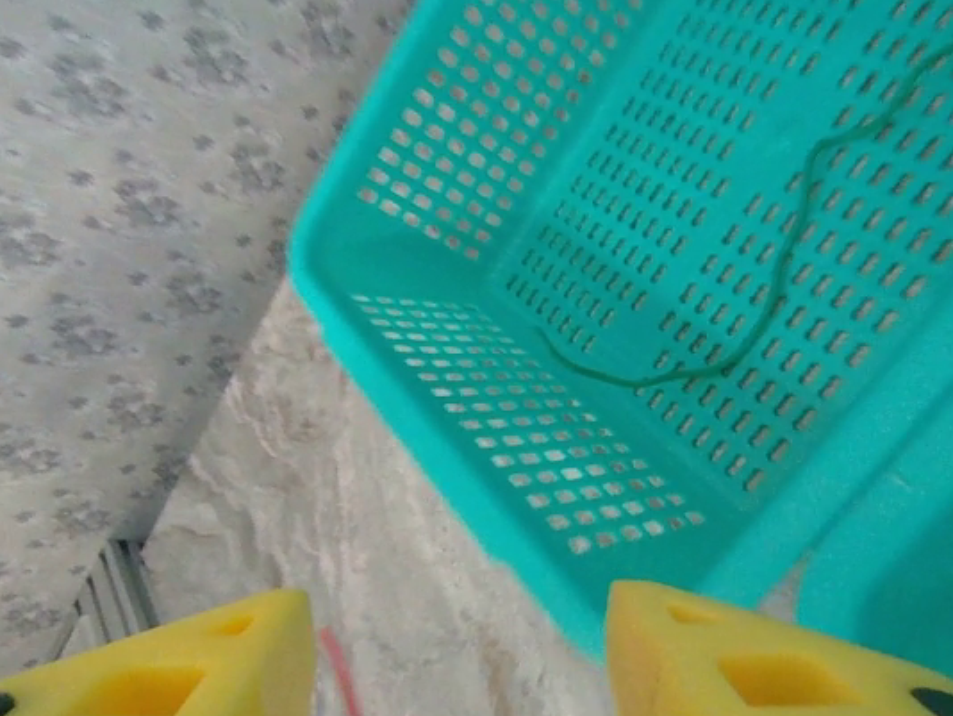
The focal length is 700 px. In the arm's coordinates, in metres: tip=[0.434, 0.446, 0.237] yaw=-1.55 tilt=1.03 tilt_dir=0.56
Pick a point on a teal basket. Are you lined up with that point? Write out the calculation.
Teal basket: pixel (566, 166)
Spot straight below the gripper: (850, 621)
Offset right in the picture ~ -0.085 m
Offset up in the picture ~ 0.227 m
Picture right, in the arm's axes = (cos(yaw), sin(yaw)) = (cos(-1.55), sin(-1.55)) = (0.021, -1.000)
Picture up, in the arm's axes = (-sin(yaw), cos(yaw)) = (1.000, 0.021)
Move = offset right * picture right + offset up * picture up = -0.085 * (0.021, -1.000) + 0.227 * (1.000, 0.021) = (0.225, 0.090) m
New position = tip + move = (0.434, 0.446) + (0.225, 0.090) = (0.659, 0.536) m
Length of the move = sqrt(0.225**2 + 0.090**2) = 0.242 m
Lined up (within 0.02 m)? 0.242 >= 0.02, so no
